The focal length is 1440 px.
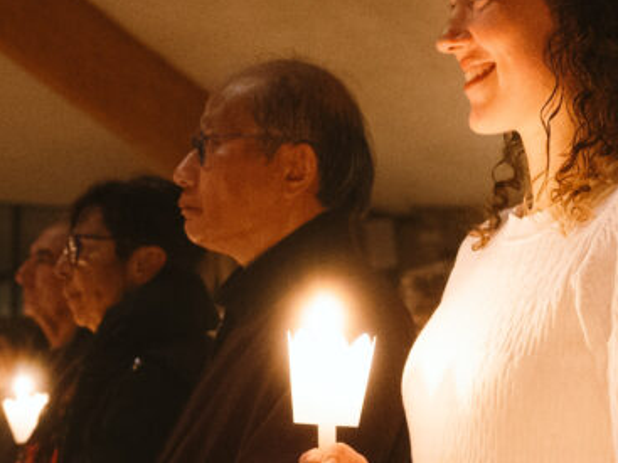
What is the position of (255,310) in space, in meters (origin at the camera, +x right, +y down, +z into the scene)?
(-0.07, 0.11, 1.93)

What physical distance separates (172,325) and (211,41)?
19.4ft

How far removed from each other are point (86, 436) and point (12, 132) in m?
9.19

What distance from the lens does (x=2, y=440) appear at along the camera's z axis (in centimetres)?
350

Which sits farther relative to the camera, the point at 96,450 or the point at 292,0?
the point at 292,0

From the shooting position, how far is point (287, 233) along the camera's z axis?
2020 mm

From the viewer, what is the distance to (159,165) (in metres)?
8.70

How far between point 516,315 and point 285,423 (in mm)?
521

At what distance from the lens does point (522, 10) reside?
54.8 inches

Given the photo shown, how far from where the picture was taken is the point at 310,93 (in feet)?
6.79

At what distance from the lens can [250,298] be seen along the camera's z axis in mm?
1947

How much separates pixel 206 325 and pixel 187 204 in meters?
0.40

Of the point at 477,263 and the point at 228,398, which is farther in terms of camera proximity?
the point at 228,398

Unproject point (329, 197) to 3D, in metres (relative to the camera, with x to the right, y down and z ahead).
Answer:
(0.03, -0.05, 2.05)

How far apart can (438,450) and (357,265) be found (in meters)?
0.69

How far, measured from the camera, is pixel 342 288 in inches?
74.7

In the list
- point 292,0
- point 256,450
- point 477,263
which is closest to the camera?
point 477,263

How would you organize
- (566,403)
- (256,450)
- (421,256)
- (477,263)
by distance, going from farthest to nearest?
(421,256)
(256,450)
(477,263)
(566,403)

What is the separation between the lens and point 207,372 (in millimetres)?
1931

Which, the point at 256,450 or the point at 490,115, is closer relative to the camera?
the point at 490,115

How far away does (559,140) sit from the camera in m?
1.38

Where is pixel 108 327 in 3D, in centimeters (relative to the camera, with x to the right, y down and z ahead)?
(-34, 16, 246)

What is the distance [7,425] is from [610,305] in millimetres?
2522
